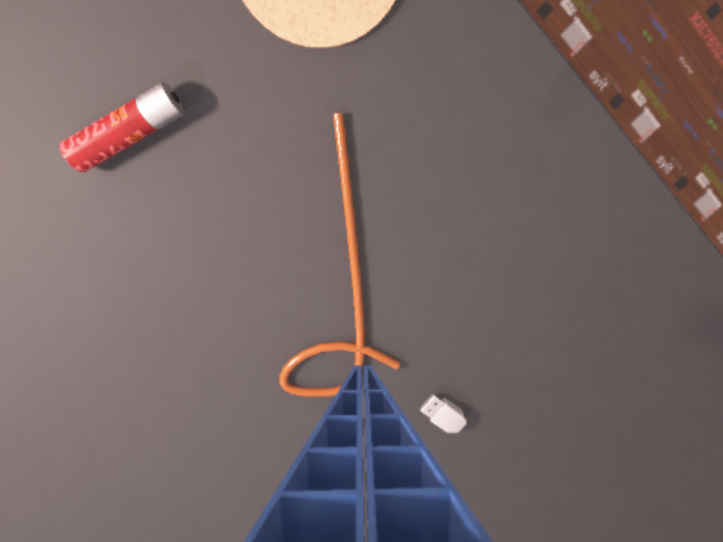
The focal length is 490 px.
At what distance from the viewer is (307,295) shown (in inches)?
11.84

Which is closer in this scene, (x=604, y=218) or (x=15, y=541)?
(x=604, y=218)

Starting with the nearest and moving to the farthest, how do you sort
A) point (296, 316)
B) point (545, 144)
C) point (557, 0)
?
point (545, 144), point (296, 316), point (557, 0)

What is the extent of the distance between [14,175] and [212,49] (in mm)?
134

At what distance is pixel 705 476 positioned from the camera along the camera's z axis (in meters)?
0.34

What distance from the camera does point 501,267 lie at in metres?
0.30

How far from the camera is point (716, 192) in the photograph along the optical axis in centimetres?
118.3

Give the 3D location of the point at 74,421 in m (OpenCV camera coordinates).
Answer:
(-0.190, 0.100, 0.322)

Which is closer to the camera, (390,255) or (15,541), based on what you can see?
(390,255)

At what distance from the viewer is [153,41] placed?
259mm

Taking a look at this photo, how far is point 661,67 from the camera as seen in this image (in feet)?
3.61

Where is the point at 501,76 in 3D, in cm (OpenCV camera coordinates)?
(7.7, -10.6, 26.7)

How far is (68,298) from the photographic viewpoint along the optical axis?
298mm

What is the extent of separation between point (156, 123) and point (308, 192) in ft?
0.29

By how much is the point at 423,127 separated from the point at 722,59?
1.20 metres

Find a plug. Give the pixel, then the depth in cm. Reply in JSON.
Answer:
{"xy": [444, 414], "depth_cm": 31.6}

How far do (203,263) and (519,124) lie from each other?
0.20 metres

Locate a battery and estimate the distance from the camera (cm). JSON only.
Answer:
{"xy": [123, 127], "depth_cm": 25.4}

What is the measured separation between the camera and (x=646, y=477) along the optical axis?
345 millimetres
